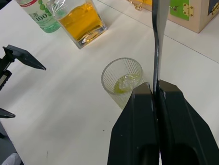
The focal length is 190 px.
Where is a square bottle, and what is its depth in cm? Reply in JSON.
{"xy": [78, 15], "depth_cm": 41.5}
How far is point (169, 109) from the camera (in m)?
0.068
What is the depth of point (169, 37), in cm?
42.9
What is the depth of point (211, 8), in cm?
39.4
